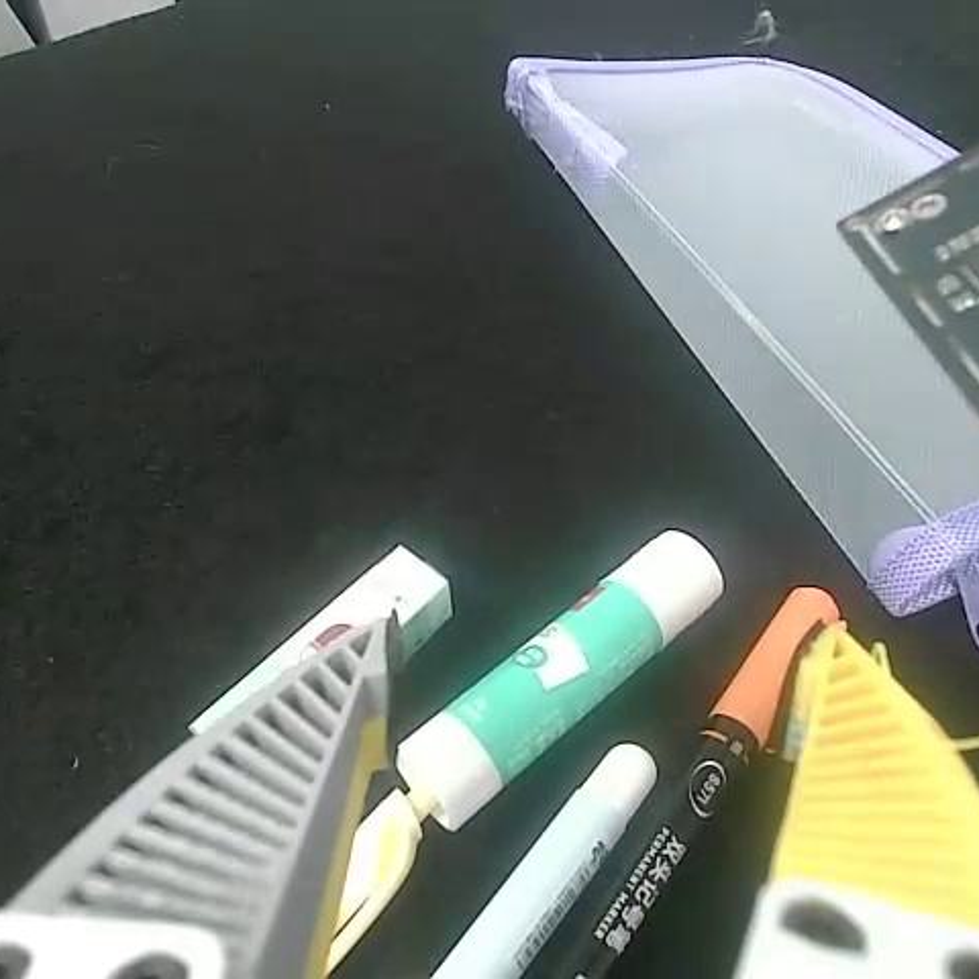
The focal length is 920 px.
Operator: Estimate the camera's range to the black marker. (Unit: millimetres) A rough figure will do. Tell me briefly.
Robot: The black marker is at a depth of 191 millimetres.
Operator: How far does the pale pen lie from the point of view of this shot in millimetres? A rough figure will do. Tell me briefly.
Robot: The distance between the lens and the pale pen is 178 millimetres.
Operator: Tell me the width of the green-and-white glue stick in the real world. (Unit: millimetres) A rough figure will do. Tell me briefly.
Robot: The real-world width of the green-and-white glue stick is close to 19 millimetres.
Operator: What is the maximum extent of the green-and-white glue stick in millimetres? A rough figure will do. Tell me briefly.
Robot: The overall length of the green-and-white glue stick works out to 85 millimetres.
